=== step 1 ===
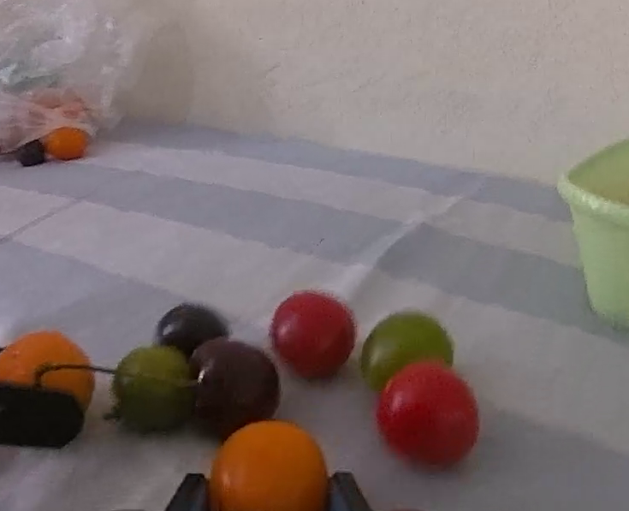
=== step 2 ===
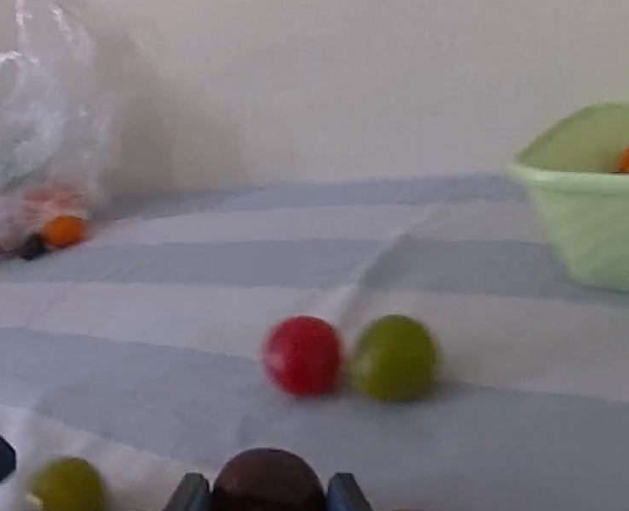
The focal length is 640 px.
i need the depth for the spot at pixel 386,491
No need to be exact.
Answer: 7 inches.
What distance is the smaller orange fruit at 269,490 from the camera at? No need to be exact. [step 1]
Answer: 5 inches.
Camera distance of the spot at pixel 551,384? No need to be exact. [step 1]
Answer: 8 inches.
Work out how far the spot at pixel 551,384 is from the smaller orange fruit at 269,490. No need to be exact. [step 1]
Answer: 5 inches.
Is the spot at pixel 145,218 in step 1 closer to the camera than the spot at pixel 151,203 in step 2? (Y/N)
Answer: Y.
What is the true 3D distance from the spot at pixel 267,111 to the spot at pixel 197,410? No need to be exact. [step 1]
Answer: 14 inches.
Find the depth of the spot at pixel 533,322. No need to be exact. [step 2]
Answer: 9 inches.
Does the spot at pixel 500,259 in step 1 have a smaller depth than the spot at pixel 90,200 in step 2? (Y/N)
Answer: Y.
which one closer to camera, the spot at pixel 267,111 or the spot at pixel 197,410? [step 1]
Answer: The spot at pixel 197,410.
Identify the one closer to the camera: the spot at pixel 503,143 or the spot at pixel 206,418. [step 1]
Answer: The spot at pixel 206,418.
